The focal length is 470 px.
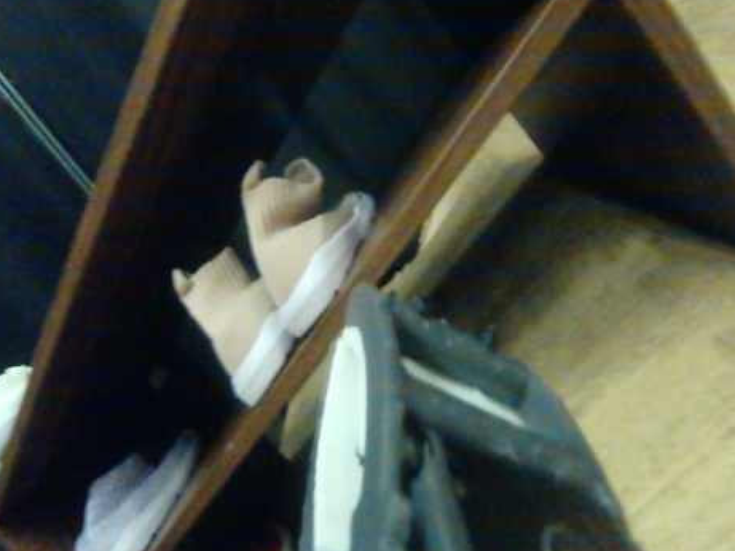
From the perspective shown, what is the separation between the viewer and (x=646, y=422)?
0.22m

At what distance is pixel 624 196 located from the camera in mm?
312

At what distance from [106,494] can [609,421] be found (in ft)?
1.19

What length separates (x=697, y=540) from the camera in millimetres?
180

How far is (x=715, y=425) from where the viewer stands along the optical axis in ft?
0.64

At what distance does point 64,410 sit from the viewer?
34.3cm

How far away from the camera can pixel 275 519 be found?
43.6 centimetres

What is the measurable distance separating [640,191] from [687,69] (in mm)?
140

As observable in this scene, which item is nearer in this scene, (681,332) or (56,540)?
(681,332)

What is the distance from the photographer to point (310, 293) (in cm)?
22.7

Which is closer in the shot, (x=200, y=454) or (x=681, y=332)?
(x=681, y=332)

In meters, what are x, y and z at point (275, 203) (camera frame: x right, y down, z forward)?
(-0.048, -0.037, 0.239)

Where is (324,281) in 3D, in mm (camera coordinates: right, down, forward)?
(-21, 2, 226)

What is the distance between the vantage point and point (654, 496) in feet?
0.66

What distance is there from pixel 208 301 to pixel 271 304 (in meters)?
0.04

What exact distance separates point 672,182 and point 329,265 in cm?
16.5

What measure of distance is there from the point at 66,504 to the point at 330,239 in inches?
14.51

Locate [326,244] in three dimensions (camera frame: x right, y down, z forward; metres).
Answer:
(-0.020, -0.015, 0.227)

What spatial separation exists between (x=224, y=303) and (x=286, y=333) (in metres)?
0.04

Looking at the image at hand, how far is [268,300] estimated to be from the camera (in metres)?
0.25
